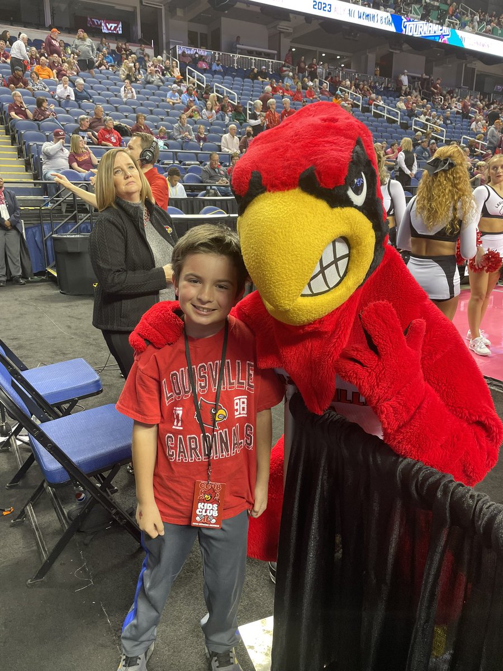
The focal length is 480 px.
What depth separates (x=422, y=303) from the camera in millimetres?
831

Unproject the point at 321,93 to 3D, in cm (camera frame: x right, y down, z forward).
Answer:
(269, -933, 1847)

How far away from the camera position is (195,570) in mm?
1878

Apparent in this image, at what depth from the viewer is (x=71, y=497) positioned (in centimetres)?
232

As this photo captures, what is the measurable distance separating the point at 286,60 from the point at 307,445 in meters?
23.3

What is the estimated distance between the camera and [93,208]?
273 inches

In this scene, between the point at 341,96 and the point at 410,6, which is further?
the point at 410,6

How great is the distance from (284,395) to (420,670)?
587mm

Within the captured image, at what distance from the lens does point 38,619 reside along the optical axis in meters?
1.66

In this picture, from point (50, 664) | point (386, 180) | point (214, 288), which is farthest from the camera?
point (386, 180)

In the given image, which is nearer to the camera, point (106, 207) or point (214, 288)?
point (214, 288)

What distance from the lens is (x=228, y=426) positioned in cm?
118

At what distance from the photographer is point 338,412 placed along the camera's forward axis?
3.10 feet

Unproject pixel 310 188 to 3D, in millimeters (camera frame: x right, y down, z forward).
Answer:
(79, -198, 645)

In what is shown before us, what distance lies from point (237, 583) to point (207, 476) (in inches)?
13.4

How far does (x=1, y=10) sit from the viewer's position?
1930 cm

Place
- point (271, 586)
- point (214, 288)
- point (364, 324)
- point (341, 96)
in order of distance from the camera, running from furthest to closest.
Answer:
1. point (341, 96)
2. point (271, 586)
3. point (214, 288)
4. point (364, 324)

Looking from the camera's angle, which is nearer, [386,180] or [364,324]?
[364,324]

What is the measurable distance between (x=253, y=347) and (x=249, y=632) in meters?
0.99

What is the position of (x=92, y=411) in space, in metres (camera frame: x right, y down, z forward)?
(-0.70, 0.33, 2.10)

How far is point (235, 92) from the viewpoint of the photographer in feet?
52.6

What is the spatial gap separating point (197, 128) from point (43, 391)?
11.3 meters

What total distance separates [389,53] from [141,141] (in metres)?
26.7
